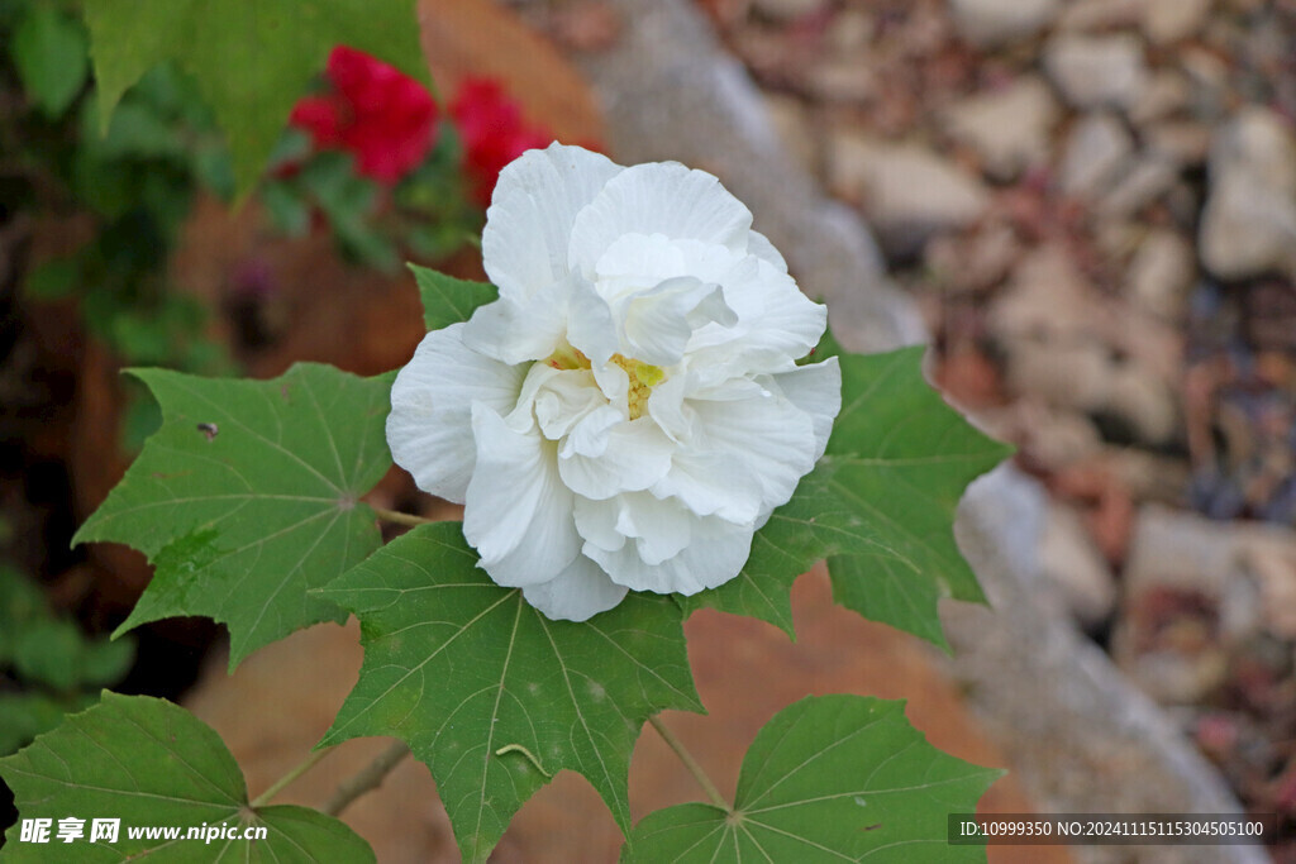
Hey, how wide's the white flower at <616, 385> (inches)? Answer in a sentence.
From the image, the width of the white flower at <616, 385> is estimated at 3.8 inches.
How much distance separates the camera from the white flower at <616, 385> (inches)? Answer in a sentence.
In camera coordinates, the white flower at <616, 385> has a depth of 12.6 inches.
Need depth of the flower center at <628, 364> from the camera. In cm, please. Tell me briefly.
The flower center at <628, 364> sits 33.2 centimetres from the camera.
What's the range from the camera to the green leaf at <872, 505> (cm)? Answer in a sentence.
The z-distance from the camera to the green leaf at <872, 505> is 40.9 centimetres.
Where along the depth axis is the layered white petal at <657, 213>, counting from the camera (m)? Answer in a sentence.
From the viewpoint of this photo, the layered white petal at <657, 213> is 0.336 metres away.
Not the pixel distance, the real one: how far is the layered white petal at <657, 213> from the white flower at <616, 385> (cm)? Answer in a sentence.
Going straight from the layered white petal at <657, 213> to the white flower at <616, 385> covers 4.1 centimetres.
